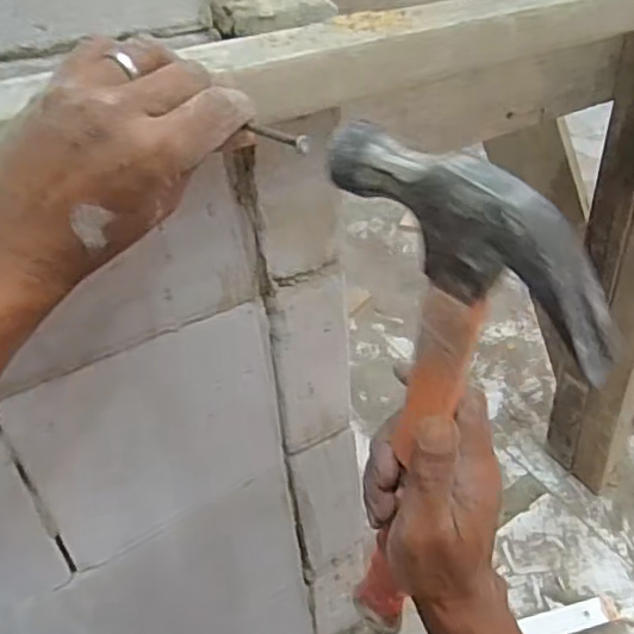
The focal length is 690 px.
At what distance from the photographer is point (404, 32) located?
1.411 feet

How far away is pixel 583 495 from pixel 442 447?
2.839 ft

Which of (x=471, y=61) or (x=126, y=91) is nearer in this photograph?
(x=126, y=91)

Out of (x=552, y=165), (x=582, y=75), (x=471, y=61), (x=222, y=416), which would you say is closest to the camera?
(x=471, y=61)

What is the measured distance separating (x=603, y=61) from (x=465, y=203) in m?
0.590

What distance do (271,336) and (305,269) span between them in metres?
0.065

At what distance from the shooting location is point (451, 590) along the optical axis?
1.097 ft

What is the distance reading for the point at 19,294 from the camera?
1.030 ft

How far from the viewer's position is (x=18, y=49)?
390mm

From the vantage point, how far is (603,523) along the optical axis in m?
1.022

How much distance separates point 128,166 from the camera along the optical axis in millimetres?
307

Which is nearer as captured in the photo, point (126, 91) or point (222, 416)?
point (126, 91)

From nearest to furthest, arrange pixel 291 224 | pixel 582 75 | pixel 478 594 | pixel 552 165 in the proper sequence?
pixel 478 594
pixel 291 224
pixel 582 75
pixel 552 165

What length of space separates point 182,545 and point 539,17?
0.541 metres

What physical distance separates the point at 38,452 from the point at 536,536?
76.3 centimetres

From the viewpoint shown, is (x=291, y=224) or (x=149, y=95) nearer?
(x=149, y=95)

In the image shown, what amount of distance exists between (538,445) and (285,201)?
0.810m

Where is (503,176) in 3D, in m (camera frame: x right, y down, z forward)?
(0.069, -0.051, 0.245)

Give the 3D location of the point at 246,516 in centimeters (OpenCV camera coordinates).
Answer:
(-6.3, 19.6, 69.7)

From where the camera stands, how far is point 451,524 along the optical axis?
318 mm

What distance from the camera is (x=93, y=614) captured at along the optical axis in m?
0.650

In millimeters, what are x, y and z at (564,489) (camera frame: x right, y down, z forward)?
(409, 285, 1075)

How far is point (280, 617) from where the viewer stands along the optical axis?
0.830 metres
